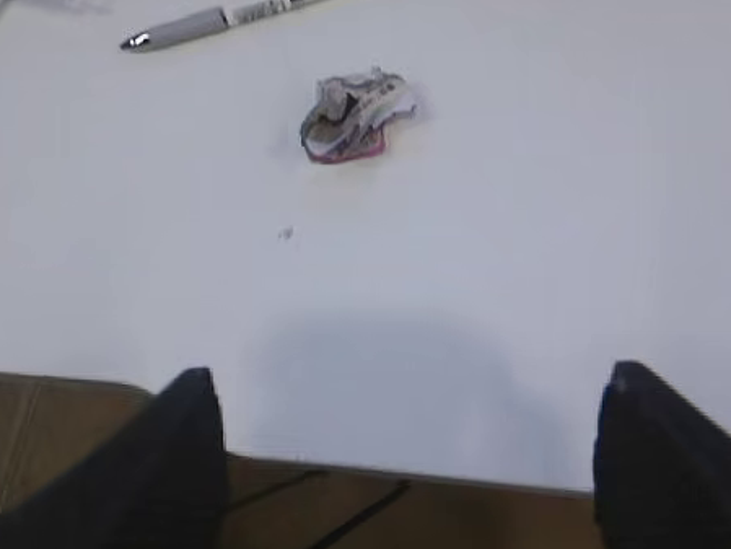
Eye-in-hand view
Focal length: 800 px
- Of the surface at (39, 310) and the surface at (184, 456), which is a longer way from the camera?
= surface at (39, 310)
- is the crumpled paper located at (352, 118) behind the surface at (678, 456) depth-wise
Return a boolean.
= True
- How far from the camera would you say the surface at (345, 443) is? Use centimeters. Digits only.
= 32.0
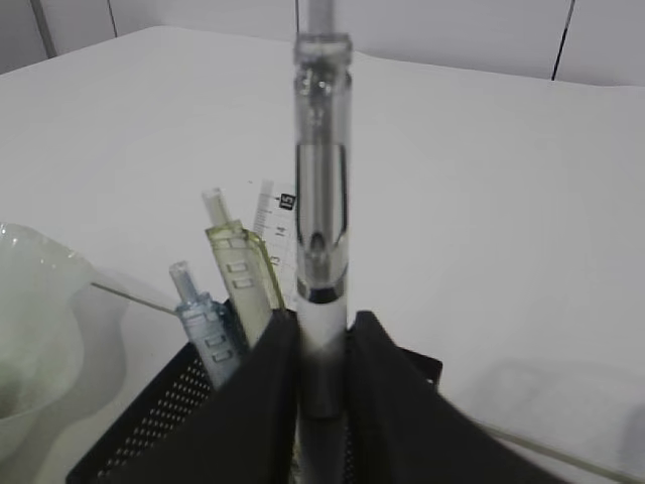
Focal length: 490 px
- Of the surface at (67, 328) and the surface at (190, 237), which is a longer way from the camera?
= surface at (190, 237)
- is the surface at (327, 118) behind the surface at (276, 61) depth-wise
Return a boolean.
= False
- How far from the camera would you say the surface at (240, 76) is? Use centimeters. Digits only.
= 69.2
